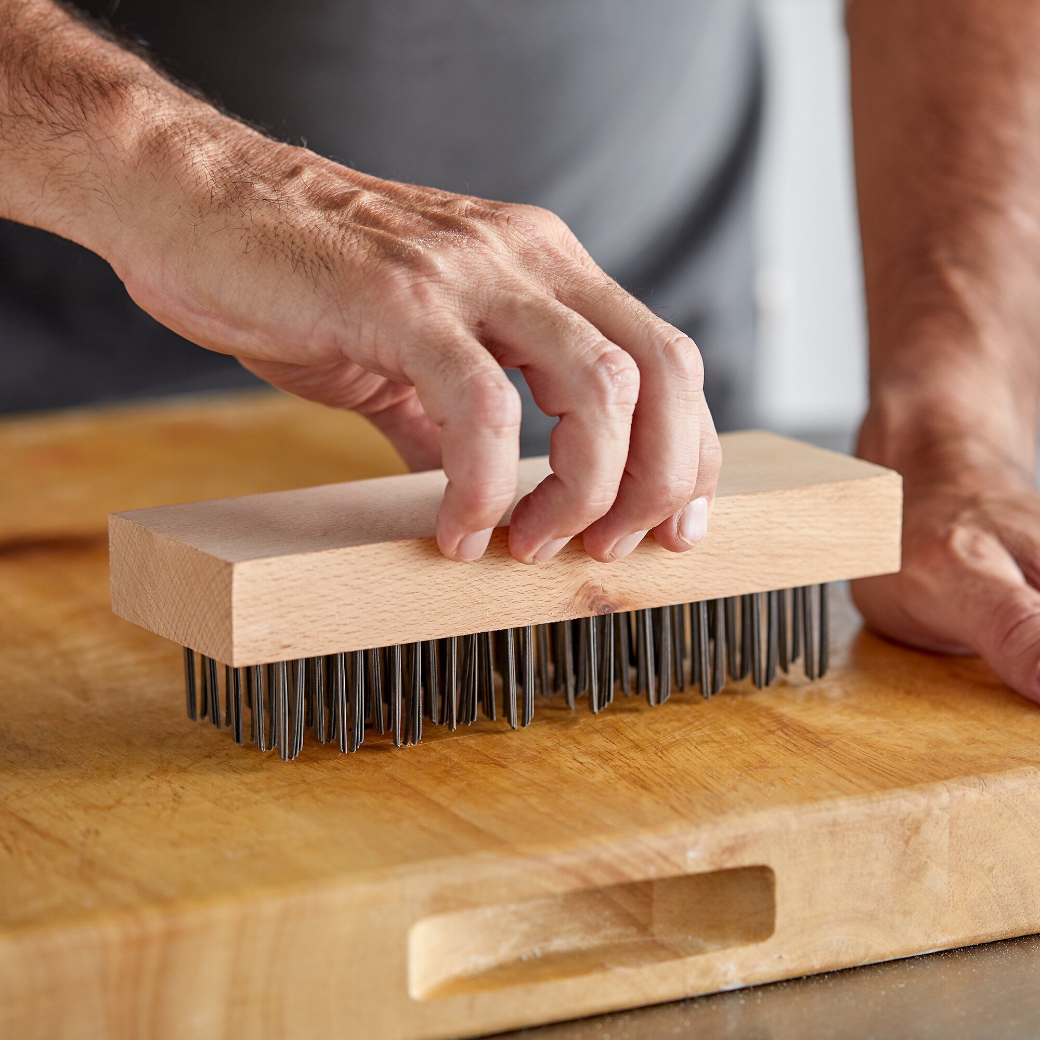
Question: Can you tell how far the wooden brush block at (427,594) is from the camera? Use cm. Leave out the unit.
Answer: 52.7

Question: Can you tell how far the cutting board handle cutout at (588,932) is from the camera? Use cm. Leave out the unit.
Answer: 51.1

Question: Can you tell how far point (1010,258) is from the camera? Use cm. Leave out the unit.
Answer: 76.0

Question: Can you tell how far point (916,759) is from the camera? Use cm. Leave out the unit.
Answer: 54.6

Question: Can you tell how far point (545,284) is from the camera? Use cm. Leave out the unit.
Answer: 53.5

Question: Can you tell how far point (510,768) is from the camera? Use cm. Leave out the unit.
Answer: 54.2

